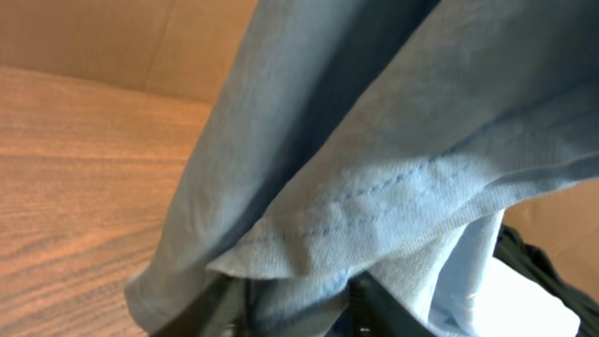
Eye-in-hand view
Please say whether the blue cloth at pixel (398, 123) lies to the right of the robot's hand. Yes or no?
yes
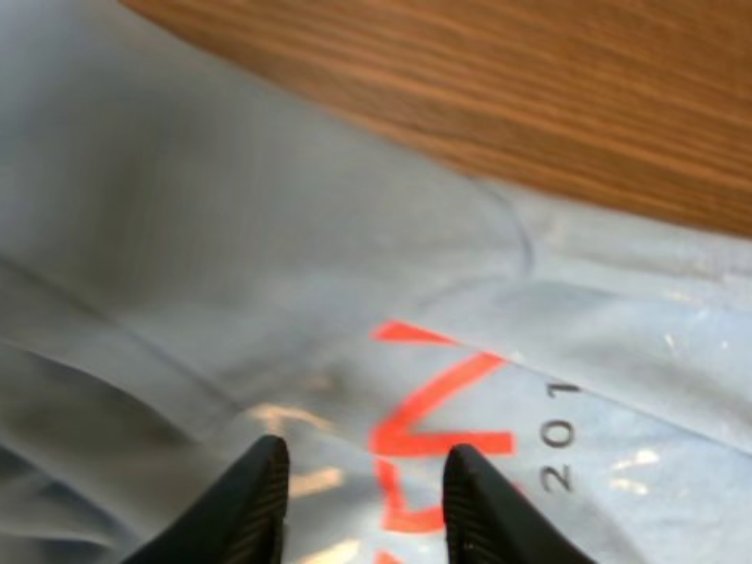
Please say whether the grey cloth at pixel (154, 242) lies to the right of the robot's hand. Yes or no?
no
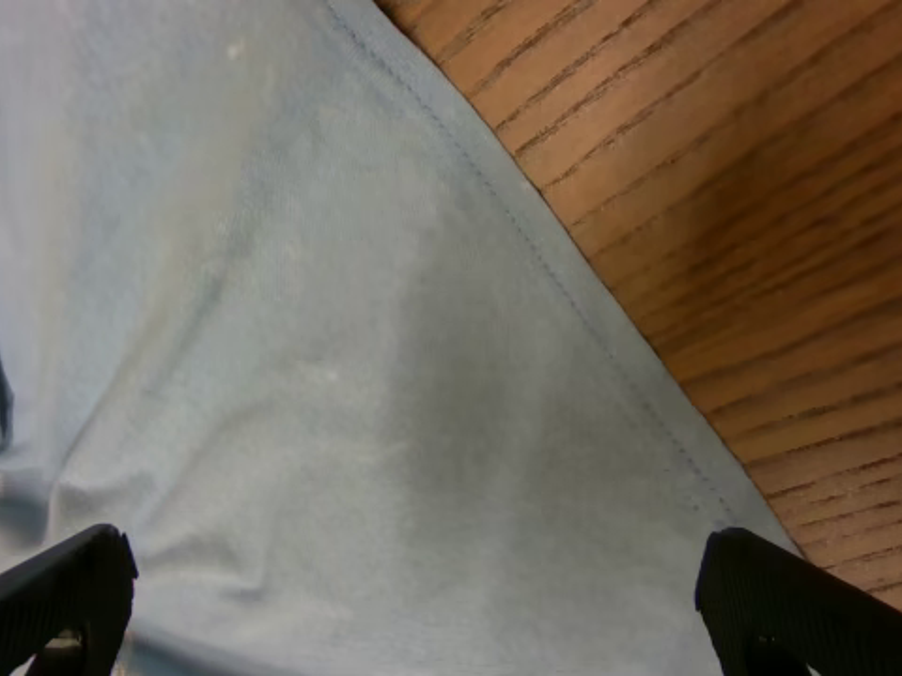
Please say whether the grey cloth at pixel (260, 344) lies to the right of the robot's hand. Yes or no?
no
